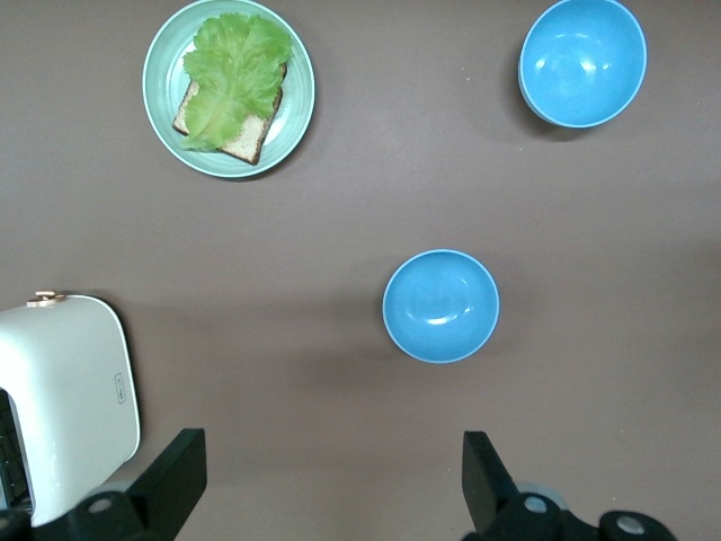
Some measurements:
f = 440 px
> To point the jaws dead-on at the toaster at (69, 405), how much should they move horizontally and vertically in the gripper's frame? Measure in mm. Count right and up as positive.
-291, -94
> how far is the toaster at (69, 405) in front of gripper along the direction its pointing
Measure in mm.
269
